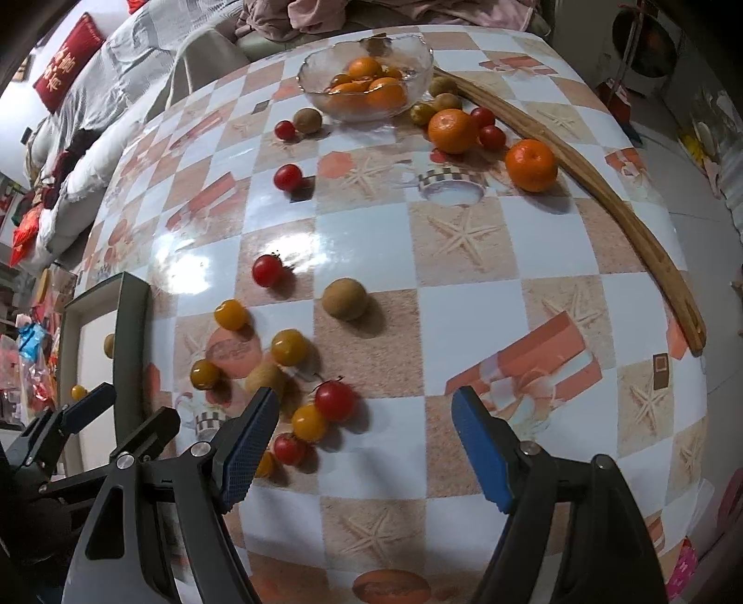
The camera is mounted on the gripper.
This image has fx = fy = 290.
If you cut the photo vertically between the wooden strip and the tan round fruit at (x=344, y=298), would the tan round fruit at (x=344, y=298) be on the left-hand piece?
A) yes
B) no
A) yes
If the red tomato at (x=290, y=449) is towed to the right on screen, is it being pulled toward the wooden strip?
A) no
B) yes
B) yes
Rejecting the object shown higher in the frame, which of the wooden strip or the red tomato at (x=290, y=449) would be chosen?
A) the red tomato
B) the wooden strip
A) the red tomato
